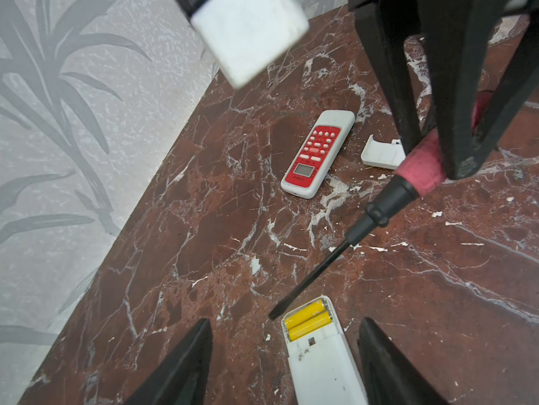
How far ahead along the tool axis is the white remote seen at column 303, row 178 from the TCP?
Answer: 215 mm
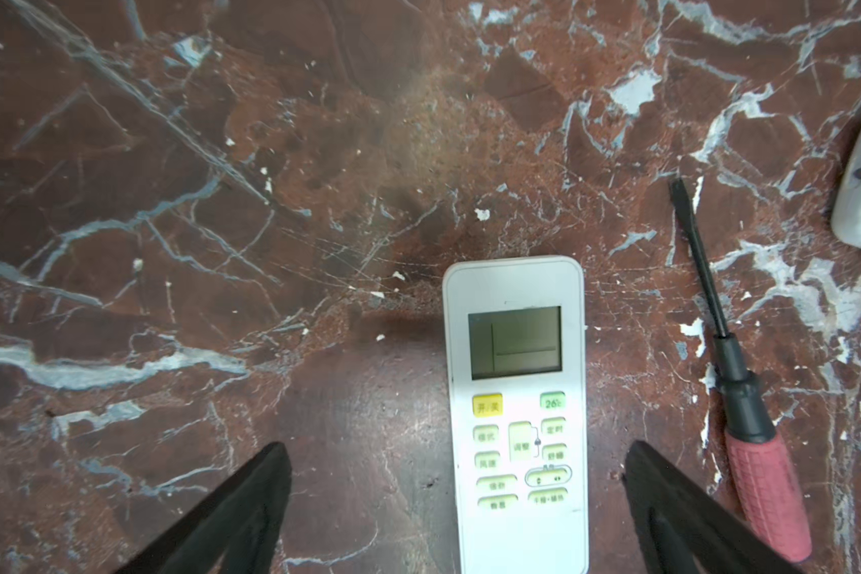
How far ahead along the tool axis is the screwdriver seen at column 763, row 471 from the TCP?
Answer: 30 mm
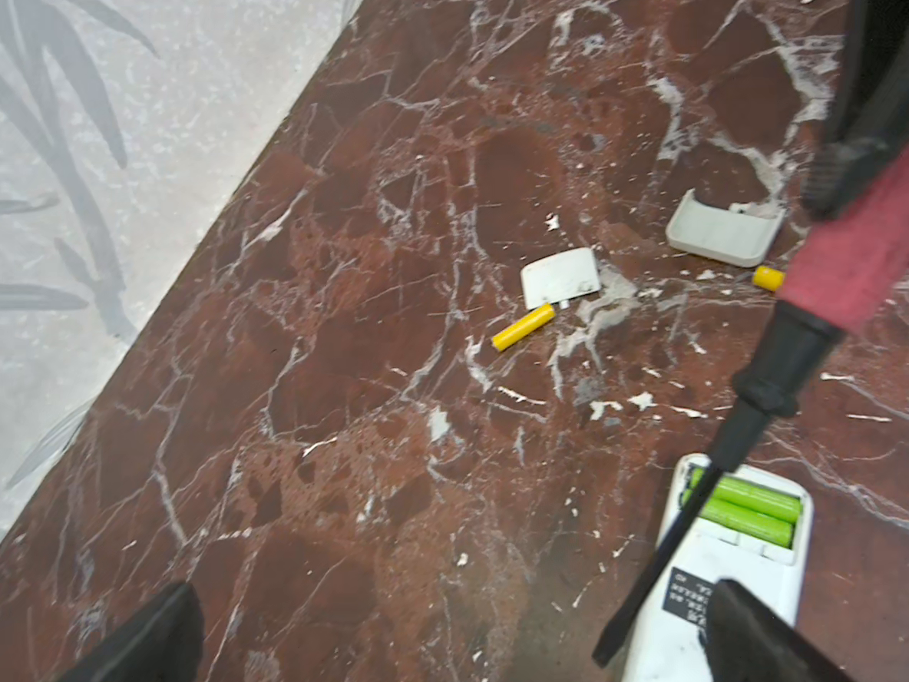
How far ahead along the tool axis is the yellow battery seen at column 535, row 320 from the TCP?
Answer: 231 mm
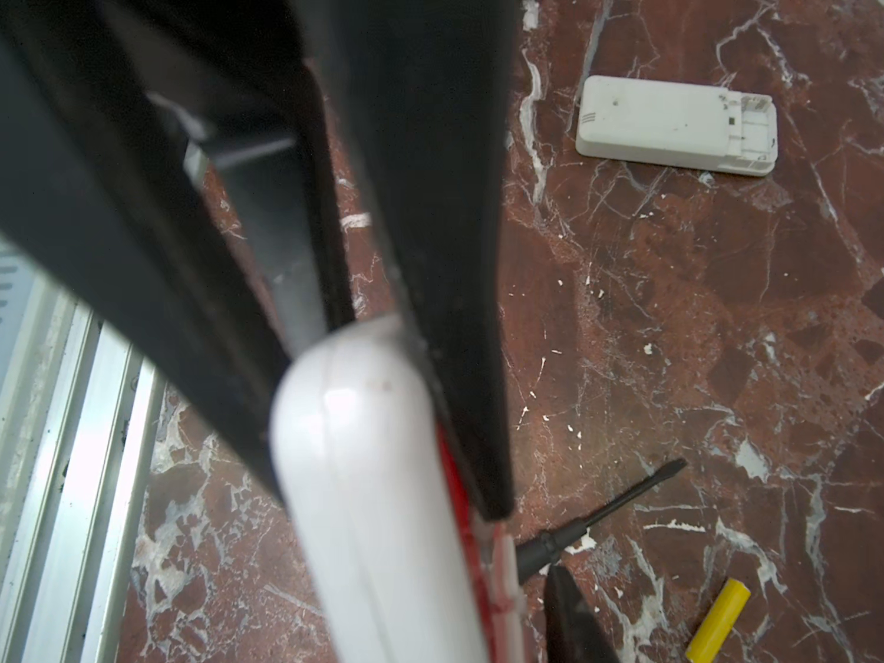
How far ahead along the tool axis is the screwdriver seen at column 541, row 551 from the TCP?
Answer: 74 mm
